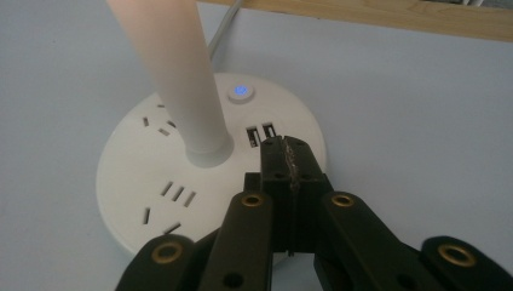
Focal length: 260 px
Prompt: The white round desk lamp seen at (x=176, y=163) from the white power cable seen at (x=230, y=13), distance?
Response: The white power cable seen at (x=230, y=13) lies at a distance from the white round desk lamp seen at (x=176, y=163) of about 19.0 cm.

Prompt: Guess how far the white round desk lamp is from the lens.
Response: The white round desk lamp has a depth from the camera of 12.8 cm.

